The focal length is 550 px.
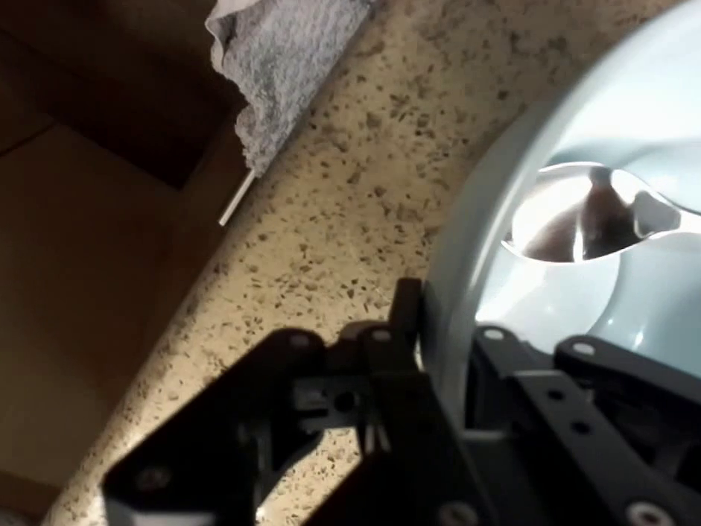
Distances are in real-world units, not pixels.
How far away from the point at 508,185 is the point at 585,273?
0.12m

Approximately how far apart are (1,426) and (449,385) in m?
0.31

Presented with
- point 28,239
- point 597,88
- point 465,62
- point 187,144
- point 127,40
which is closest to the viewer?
point 597,88

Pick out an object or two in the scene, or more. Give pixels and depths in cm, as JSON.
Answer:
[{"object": "spoon", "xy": [578, 217], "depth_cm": 19.4}]

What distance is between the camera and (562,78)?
204mm

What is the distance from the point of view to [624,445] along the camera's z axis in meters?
0.09

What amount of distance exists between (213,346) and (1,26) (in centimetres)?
92.7

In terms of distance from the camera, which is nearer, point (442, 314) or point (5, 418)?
point (442, 314)

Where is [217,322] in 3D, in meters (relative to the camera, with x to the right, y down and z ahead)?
(-0.053, 0.024, 0.214)

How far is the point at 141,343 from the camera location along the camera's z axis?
486 millimetres

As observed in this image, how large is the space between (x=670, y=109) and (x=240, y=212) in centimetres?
14.9

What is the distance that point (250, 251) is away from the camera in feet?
0.68

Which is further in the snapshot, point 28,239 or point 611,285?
point 28,239

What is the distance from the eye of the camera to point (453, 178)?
0.21 meters

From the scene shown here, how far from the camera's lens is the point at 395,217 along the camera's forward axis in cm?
21.2

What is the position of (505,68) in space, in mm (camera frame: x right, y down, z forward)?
(55, -70, 198)

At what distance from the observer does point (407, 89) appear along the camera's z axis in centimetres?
19.4

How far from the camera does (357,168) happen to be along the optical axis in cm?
20.1
